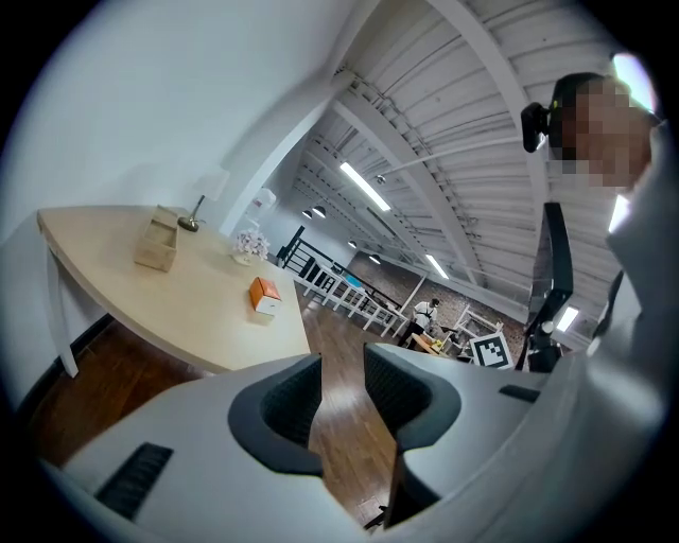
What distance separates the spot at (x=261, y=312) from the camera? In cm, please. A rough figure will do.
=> 55 centimetres, roughly.
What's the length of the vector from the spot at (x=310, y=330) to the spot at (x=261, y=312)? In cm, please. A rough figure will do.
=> roughly 184 centimetres
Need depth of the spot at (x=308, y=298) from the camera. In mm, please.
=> 3439 millimetres from the camera.
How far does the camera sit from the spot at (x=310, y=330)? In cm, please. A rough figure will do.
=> The camera is 222 centimetres from the spot at (x=310, y=330).
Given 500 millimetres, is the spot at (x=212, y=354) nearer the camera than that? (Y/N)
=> Y
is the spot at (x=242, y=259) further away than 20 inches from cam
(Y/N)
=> Y
